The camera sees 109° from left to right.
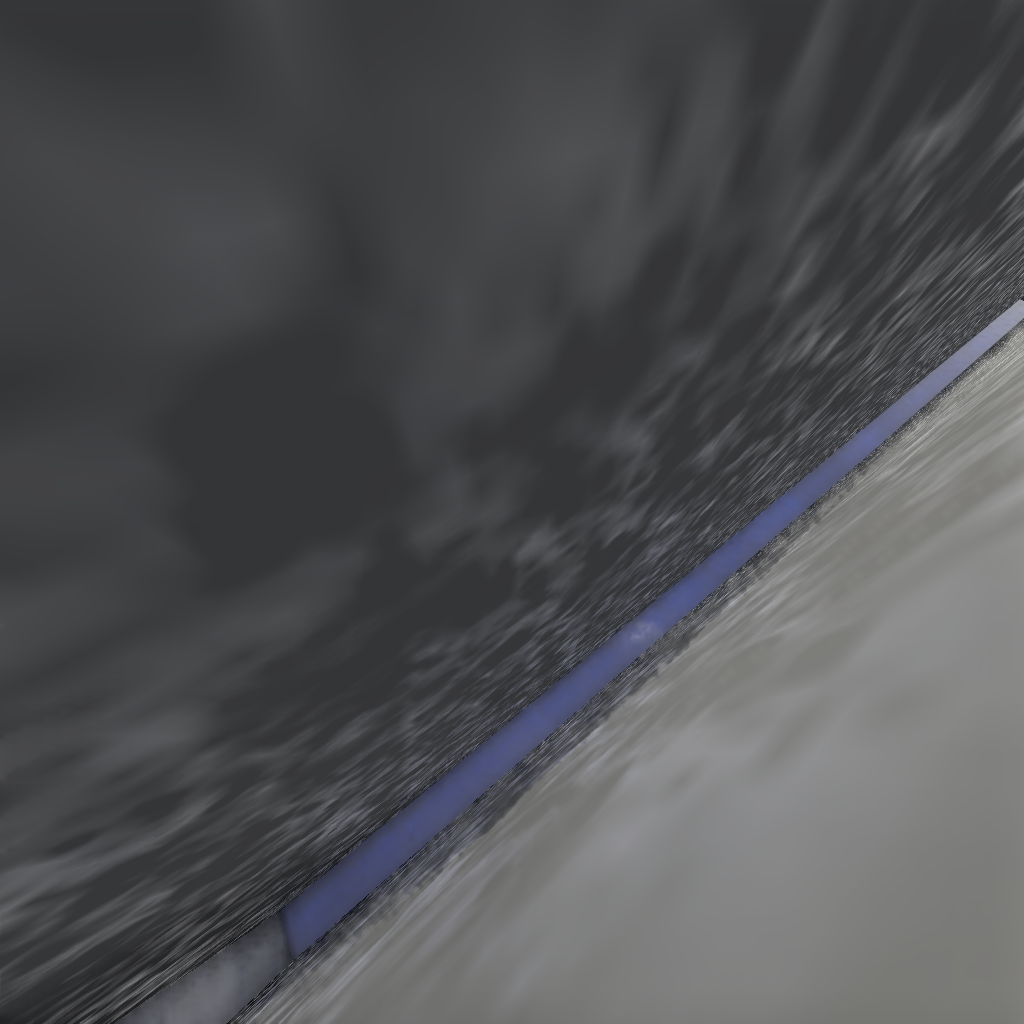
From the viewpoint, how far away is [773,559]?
1.537 ft

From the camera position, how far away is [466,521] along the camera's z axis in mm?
144

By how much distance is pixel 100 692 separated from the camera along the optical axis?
9.4 cm

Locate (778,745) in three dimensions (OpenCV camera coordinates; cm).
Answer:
(4.9, 4.3, 6.6)

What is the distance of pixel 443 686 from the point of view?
30.8cm

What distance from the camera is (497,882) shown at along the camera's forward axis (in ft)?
0.417

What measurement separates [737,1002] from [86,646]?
0.128m

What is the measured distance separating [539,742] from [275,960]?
0.741 metres

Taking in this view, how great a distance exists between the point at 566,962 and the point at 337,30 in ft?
0.442

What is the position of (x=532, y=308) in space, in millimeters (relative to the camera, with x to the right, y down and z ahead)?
(5, -51, 91)

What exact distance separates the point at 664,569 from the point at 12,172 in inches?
31.70

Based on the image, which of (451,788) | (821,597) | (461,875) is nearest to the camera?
(821,597)

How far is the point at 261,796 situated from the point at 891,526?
0.360 m

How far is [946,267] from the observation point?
1.157 feet

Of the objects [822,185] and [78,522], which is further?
[822,185]

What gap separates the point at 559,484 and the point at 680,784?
4.60 inches

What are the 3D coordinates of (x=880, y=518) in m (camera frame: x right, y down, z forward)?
(0.180, 0.003, 0.177)

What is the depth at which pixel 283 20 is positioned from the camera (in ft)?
0.138

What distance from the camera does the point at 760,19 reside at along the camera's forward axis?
75 millimetres

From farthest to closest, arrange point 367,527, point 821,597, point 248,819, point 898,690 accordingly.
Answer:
1. point 248,819
2. point 821,597
3. point 367,527
4. point 898,690

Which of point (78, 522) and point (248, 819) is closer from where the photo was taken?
point (78, 522)

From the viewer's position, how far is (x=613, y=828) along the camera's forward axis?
91mm

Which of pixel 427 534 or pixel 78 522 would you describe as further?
pixel 427 534
